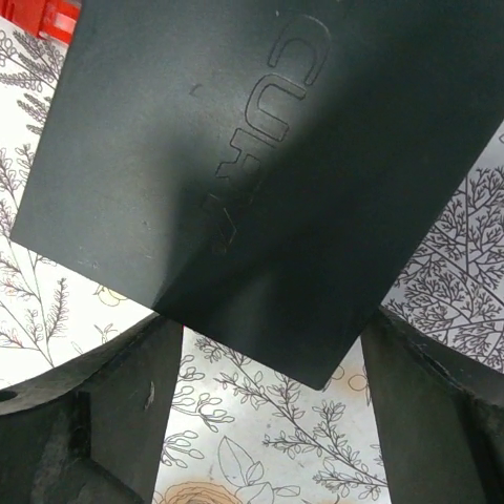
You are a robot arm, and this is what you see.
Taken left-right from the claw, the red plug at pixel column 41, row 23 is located 5.8 centimeters left.
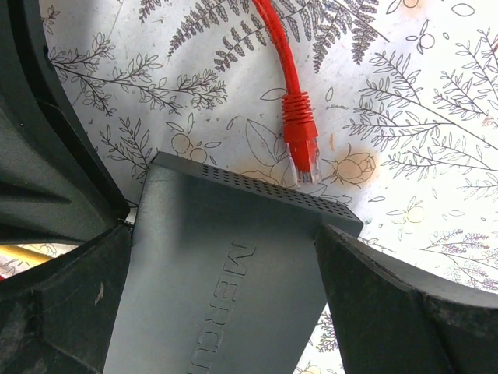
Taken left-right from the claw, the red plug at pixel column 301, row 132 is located 3.5 centimeters right.
